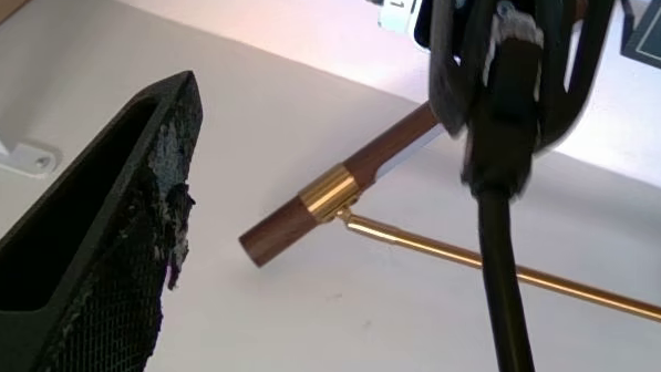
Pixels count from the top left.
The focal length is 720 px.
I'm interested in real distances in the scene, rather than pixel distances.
The segment joining point [654, 166] and point [141, 47] has a length of 570 millimeters.
The straight-line distance between point [569, 187] and point [329, 351] is 328 millimeters.
Measured from the camera, the closer of point [213, 206] and point [141, 47] is point [213, 206].
For point [329, 351] versus point [285, 167], closer to the camera is point [329, 351].
The scene depth at point [12, 138] is 688 millimeters.
Seen from the camera, point [654, 166] lies at a depth of 754 millimeters.
The distance from the camera to point [569, 187] is 762 millimeters.
